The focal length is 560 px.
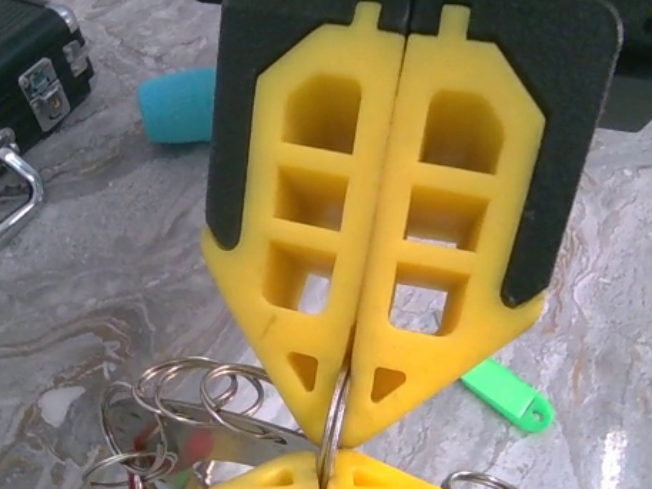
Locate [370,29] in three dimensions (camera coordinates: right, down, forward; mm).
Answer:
(6, -29, 78)

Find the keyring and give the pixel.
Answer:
[221,409]

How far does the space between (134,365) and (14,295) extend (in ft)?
0.277

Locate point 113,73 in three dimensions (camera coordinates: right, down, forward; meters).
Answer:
(-0.159, -0.127, 0.419)

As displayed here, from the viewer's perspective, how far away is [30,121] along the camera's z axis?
34.9 centimetres

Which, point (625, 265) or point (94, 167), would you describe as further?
point (94, 167)

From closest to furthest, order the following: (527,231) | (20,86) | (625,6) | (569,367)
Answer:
(527,231) → (625,6) → (569,367) → (20,86)

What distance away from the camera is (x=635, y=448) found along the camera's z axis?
251mm

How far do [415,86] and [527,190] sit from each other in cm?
2.1

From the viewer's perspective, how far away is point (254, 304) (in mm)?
87

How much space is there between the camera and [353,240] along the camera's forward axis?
83 millimetres

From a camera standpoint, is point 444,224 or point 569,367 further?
point 569,367

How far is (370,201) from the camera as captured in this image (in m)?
0.081

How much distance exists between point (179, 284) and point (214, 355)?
0.162 feet

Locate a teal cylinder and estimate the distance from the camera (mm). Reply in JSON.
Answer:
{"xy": [176, 106], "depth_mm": 340}

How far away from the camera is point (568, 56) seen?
0.240 feet

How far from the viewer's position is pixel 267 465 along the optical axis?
0.267ft

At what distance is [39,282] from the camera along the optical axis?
30.2 cm

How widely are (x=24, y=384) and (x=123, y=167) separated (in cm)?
15.1
